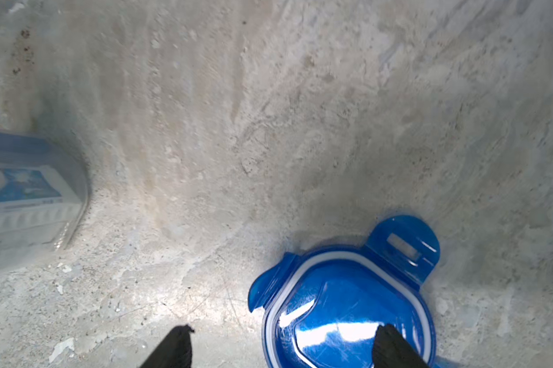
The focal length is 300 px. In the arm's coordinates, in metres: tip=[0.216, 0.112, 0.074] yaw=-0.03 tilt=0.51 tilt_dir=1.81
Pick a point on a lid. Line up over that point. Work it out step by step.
Lid: at (334, 291)
Going straight down, the gripper lands at: (294, 282)
Offset right in the picture ≈ 0.020 m
Offset up in the picture ≈ -0.002 m
Picture right, in the arm's axes = (cos(yaw), sin(yaw)) = (cos(-0.03), sin(-0.03)) = (1.000, -0.030)
Picture up, in the arm's axes = (-sin(yaw), cos(yaw)) = (0.030, 1.000)
Move = offset right * picture right + offset up * picture up = 0.020 * (1.000, -0.030) + (-0.002) * (0.030, 1.000) = (0.020, -0.003) m
Goal = tip + move = (0.216, 0.112) + (0.020, -0.003) = (0.236, 0.109) m
Distance to move = sqrt(0.020^2 + (-0.003)^2) = 0.02022 m
Lined up before the move (within 0.02 m)? 0.02022 >= 0.02, so no
